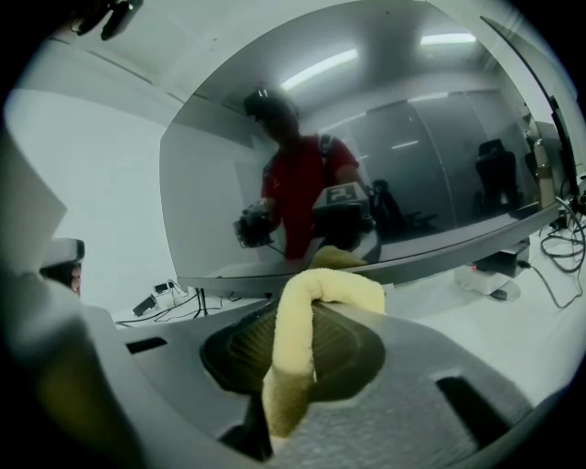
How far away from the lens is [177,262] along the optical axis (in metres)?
0.454

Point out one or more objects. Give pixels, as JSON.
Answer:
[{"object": "pale yellow cloth", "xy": [307, 329]}]
